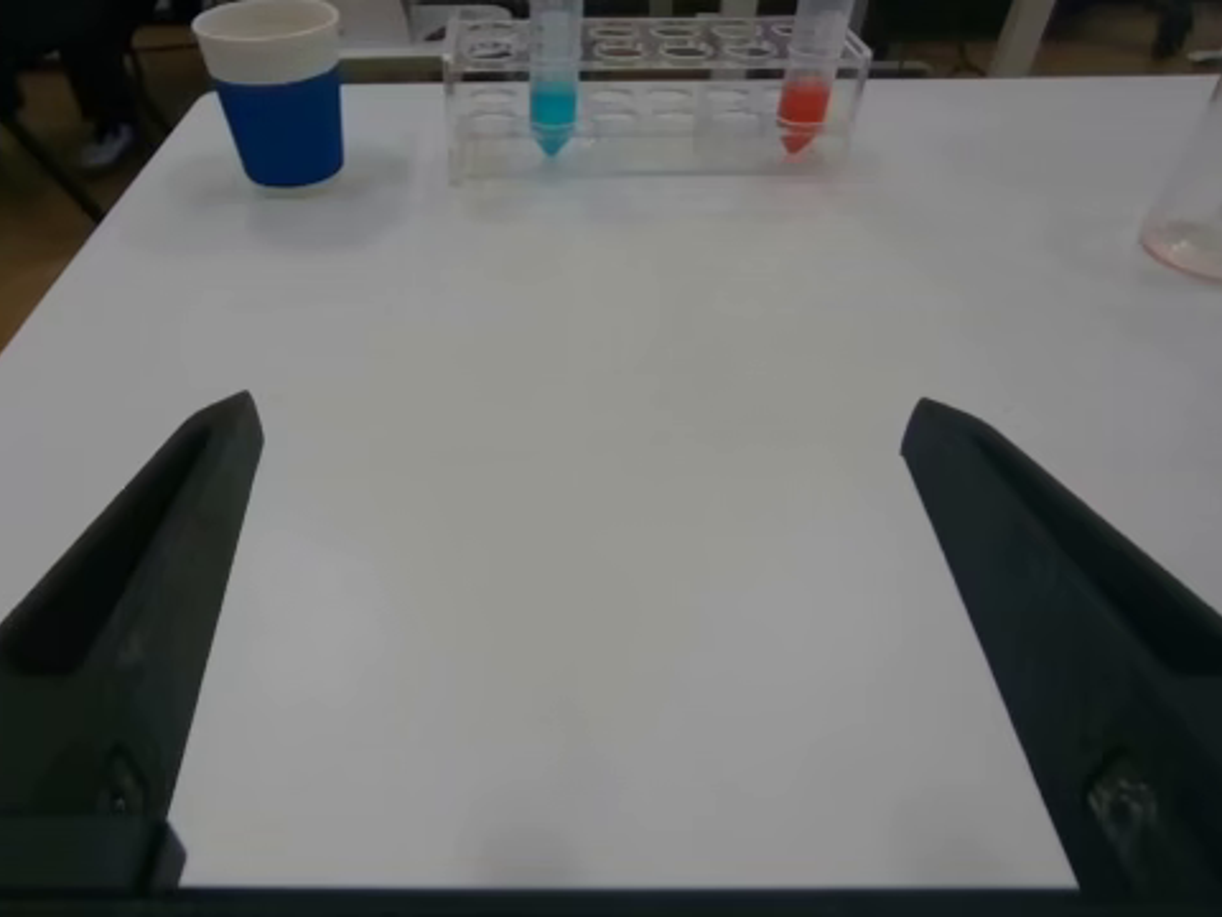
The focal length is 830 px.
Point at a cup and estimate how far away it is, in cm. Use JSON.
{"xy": [273, 123], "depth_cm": 44.3}
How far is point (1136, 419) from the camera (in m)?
0.333
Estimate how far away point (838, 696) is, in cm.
24.3
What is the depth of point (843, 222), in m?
0.455
